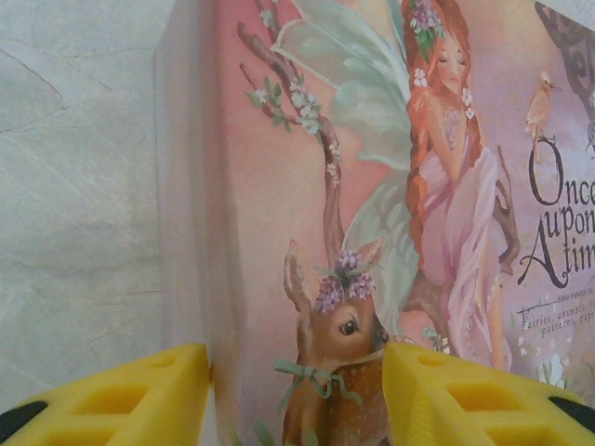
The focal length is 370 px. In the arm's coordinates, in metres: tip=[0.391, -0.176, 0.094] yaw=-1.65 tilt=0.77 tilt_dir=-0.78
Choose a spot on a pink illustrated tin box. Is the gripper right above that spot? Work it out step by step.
Pink illustrated tin box: at (280, 139)
Spot straight below the gripper: (295, 362)
Error right in the image: about -0.008 m
Error up in the image: about 0.055 m
Image right, in the arm's axes = (cos(yaw), sin(yaw)) = (cos(-1.65), sin(-1.65)) = (-0.079, -0.997)
Image up, in the arm's axes = (-sin(yaw), cos(yaw)) = (0.997, -0.079)
Move = error right * image right + error up * image up = -0.008 * (-0.079, -0.997) + 0.055 * (0.997, -0.079) = (0.055, 0.004) m
Target = tip + move = (0.391, -0.176) + (0.055, 0.004) = (0.446, -0.172) m
Length of the move = sqrt(0.055^2 + 0.004^2) = 0.055 m
Lined up (within 0.02 m)? 0.055 >= 0.02, so no
